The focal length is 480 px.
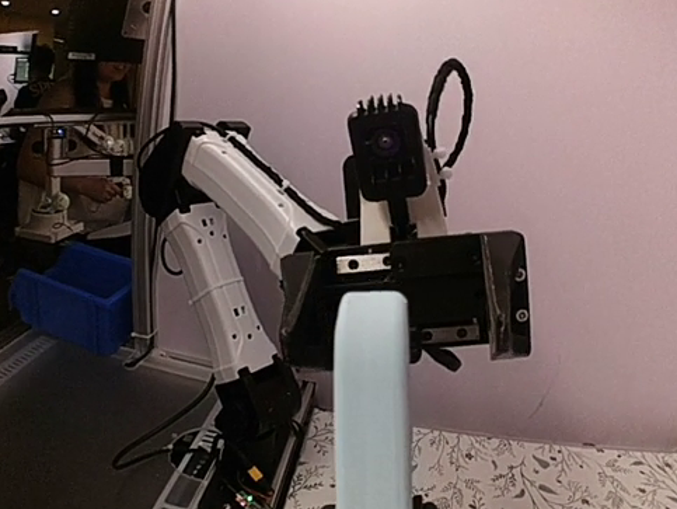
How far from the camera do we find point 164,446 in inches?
21.99

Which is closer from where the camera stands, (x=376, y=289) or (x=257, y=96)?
(x=376, y=289)

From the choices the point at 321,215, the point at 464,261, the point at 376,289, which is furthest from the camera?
the point at 321,215

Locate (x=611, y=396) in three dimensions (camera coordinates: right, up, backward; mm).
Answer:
(462, -238, -693)

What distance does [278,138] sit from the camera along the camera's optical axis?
2.147ft

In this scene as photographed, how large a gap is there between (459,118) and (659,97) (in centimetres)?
30.5

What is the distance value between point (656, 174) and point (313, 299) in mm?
607

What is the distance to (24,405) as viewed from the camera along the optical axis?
1.857 feet

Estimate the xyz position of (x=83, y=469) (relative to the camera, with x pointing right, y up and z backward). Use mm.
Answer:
(-316, -255, -487)

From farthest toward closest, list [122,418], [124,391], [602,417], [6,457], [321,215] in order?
1. [602,417]
2. [124,391]
3. [122,418]
4. [6,457]
5. [321,215]

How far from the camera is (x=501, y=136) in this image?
61.0 cm

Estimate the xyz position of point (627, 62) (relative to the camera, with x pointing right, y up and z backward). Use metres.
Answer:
(0.399, 0.276, -0.549)

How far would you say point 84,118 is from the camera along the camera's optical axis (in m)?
0.682

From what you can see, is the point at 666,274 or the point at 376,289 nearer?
the point at 376,289

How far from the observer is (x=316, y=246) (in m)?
0.373

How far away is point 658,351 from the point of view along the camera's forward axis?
0.658m

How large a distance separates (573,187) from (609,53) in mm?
201

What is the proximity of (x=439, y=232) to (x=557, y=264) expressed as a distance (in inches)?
15.89

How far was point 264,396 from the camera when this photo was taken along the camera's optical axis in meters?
0.483

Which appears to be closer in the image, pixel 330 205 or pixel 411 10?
pixel 411 10

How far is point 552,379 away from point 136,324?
69.2 cm

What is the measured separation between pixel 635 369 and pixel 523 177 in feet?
1.266

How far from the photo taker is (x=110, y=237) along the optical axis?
904mm
